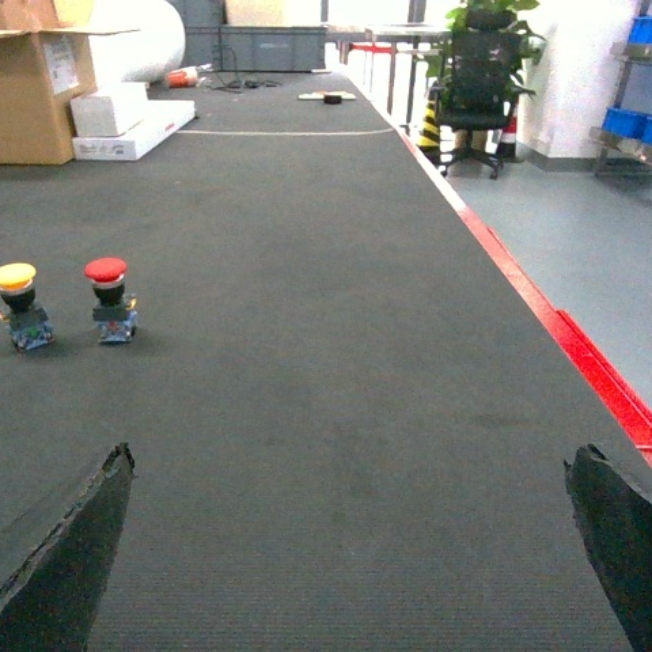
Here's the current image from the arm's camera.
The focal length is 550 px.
If the gripper were to line up with the red edge strip at column 651, row 438, would it shift left or right?

right

How far is the red edge strip at column 651, row 438 in front of your fingers, counting only the direction they point?

26.1 centimeters along the approach axis.

